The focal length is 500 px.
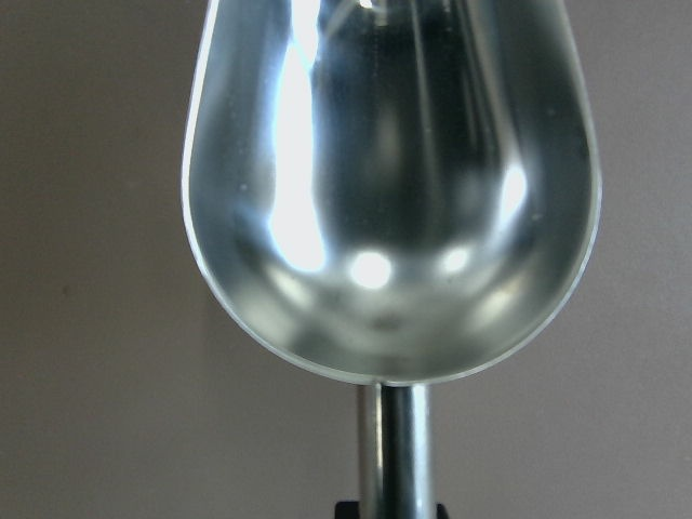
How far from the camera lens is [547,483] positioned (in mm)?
227

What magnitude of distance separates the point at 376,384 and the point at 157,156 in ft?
0.511

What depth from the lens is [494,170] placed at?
0.346 ft

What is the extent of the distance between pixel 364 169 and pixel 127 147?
140mm

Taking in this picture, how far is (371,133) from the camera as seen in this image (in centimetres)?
11.0

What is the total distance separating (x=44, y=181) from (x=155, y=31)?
0.077 meters

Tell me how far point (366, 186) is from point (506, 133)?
32 mm

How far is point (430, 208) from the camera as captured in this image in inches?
4.21

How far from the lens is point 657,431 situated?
22.6cm

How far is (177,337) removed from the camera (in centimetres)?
21.6

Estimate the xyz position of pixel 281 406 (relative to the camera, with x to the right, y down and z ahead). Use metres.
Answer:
(-0.029, 0.065, 0.220)

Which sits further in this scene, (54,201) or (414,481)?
(54,201)

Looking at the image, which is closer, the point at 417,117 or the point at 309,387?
the point at 417,117

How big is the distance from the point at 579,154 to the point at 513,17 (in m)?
0.035

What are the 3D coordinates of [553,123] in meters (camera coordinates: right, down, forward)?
(0.046, -0.030, 0.113)

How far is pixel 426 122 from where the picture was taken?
0.352ft

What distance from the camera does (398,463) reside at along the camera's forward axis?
91 mm

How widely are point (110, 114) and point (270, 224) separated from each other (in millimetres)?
142

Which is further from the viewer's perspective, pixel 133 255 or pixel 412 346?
pixel 133 255

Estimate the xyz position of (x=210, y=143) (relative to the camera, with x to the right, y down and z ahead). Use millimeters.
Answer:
(-28, -23, 101)

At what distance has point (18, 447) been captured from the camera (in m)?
0.219
